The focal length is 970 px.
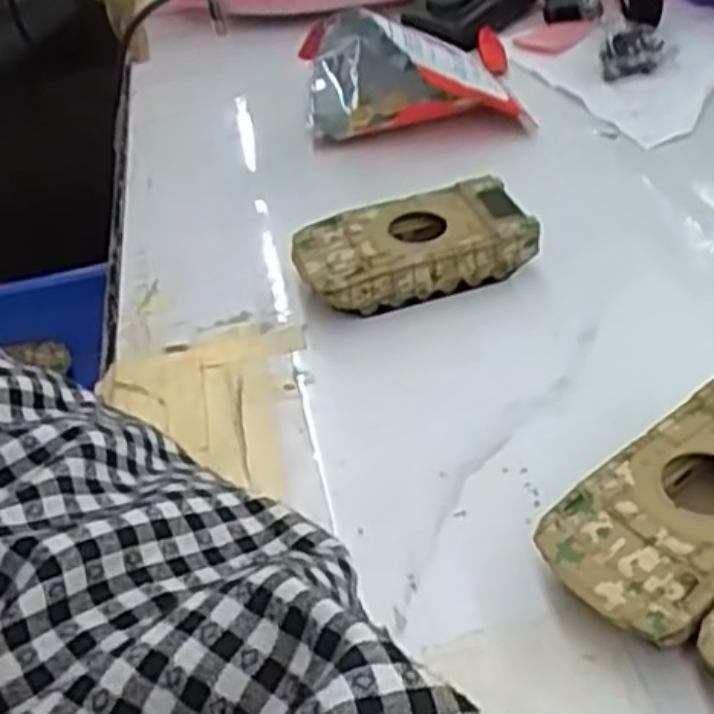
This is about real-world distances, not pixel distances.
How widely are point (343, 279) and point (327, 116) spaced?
0.601ft

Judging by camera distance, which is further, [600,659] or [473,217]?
[473,217]

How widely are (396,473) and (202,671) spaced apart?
6.18 inches

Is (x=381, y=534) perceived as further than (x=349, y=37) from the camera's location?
No

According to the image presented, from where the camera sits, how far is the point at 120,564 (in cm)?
22.3

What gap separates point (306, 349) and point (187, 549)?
0.509 ft

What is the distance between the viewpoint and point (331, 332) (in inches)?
15.56

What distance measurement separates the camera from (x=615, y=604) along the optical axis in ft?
0.85

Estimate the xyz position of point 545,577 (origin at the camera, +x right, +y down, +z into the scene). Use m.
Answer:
(0.056, 0.065, 0.290)

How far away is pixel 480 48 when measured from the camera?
0.59 meters

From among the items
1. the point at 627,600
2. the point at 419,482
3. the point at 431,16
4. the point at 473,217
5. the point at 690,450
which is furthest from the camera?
the point at 431,16

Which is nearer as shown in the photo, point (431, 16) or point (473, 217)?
point (473, 217)

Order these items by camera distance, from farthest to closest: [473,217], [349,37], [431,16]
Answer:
[431,16] → [349,37] → [473,217]

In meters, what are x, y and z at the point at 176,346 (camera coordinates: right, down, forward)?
(-0.072, -0.004, 0.392)

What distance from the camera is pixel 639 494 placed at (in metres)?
0.28

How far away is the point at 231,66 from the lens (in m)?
0.67

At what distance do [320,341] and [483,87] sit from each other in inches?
7.20

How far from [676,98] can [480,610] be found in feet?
1.11

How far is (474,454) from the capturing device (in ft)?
1.09

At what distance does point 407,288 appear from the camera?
38.8cm

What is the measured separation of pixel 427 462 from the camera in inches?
13.04

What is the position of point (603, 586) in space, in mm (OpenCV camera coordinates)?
(66, 62, 263)

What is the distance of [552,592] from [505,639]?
0.069ft
